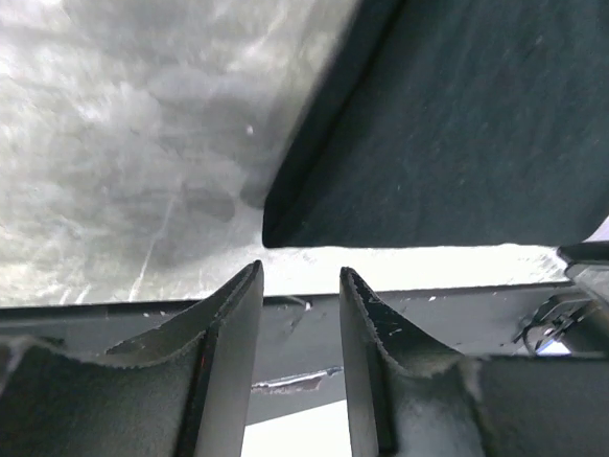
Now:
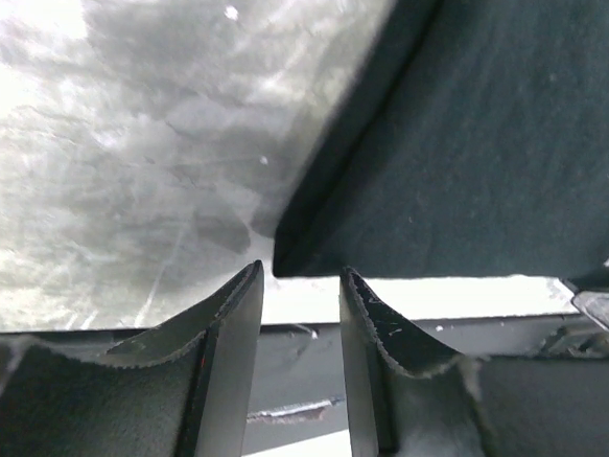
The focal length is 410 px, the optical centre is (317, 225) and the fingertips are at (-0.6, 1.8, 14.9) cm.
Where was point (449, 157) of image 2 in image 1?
[436, 123]
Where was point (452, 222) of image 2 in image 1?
[441, 189]
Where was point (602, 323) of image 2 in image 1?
[593, 293]
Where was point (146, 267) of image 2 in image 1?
[137, 240]
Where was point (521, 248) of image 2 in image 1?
[512, 215]
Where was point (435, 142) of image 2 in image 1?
[420, 108]
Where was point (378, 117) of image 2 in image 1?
[362, 84]
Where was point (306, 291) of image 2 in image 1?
[297, 261]
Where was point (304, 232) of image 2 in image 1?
[293, 202]
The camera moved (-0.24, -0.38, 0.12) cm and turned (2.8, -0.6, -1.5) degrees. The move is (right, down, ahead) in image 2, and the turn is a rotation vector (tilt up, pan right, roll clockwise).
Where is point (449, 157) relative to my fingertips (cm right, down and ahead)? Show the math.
Match in image 1: (436, 123)
Lens distortion: small
Without the rotation = (436, 123) rotated by (-2.8, 0.6, 1.5) degrees = (442, 147)
Disparity in y = 147 − 157 = -10 px
Pixels from centre = 147 − 225 = -78 px
Depth = (focal length × move down − pixels from centre × move ahead) ÷ disparity = (410 × (-0.38) − (-78) × 0.12) ÷ (-10) = (-155.8 − (-9.36)) ÷ (-10) = -146.44 ÷ (-10) = 14.6 cm
Right of the camera = (x − centre x) × depth ÷ focal length = (449 − 317) × 14.6 ÷ 410 = 4.7 cm
Down from the camera = (y − centre y) × depth ÷ focal length = (157 − 225) × 14.6 ÷ 410 = -2.4 cm
From the fingertips = (right, down, depth) − fingertips = (4.7, -2.4, 14.6) − (-0.6, 1.8, 14.9) = (5.3, -4.2, -0.3) cm
Between the fingers? no
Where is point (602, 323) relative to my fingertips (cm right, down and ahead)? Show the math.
Match in image 1: (593, 293)
Lens distortion: small
Without the rotation = (593, 293) rotated by (-2.8, 0.6, 1.5) degrees = (600, 322)
Disparity in x = 600 − 602 = -2 px, too small to triangulate
Depth ≈ 26.9 cm
Right of the camera ≈ 19.0 cm
Down from the camera ≈ 6.5 cm
From the fingertips = (right, down, depth) − fingertips = (19.0, 6.5, 26.9) − (-0.6, 1.8, 14.9) = (19.6, 4.7, 12.0) cm
Between the fingers? no
